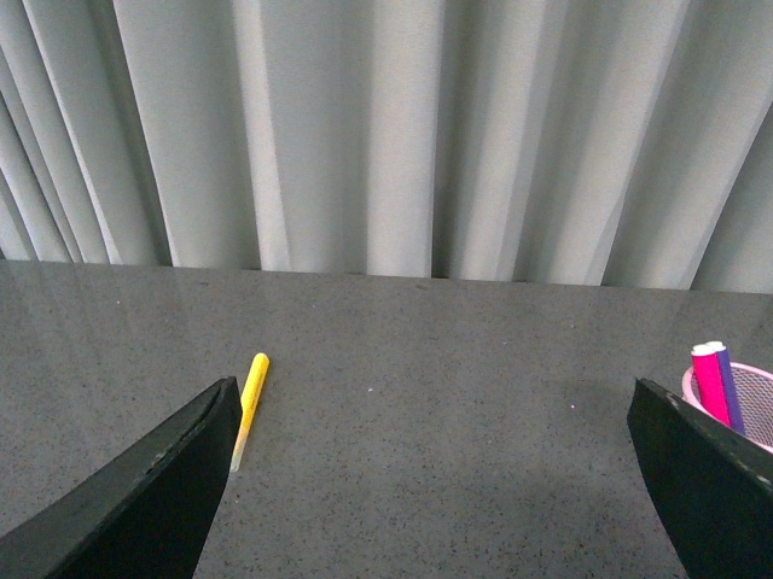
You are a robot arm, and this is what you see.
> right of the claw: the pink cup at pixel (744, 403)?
yes
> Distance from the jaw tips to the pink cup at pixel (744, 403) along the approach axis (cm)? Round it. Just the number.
21
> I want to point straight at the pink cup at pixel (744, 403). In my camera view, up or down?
down
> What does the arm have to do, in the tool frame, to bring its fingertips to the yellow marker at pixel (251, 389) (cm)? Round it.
13 to the left, 23 down, 27 forward
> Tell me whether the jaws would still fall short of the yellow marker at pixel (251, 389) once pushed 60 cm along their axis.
no
